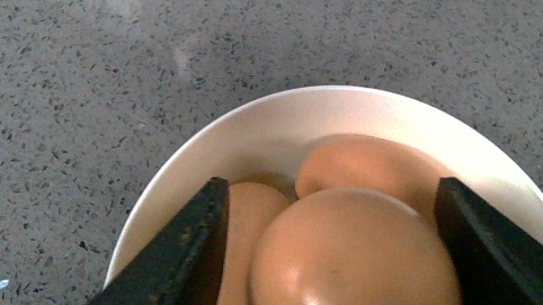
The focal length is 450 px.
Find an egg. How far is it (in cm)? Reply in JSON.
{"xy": [353, 276], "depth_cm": 7.0}
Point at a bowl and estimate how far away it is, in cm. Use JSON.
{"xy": [263, 140], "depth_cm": 13.1}
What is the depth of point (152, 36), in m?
0.200
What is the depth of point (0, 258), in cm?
14.7
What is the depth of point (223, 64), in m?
0.193
